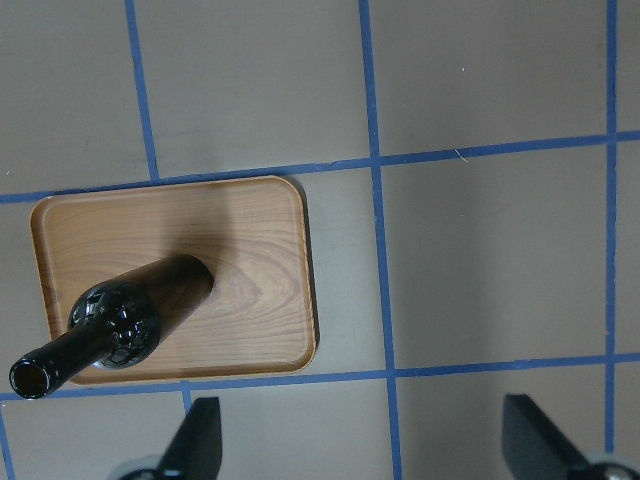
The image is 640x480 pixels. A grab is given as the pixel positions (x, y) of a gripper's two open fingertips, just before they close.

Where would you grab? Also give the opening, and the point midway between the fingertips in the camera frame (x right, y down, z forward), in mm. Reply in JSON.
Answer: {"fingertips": [[33, 311], [103, 395]], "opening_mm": 73, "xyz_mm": [-169, 75, 308]}

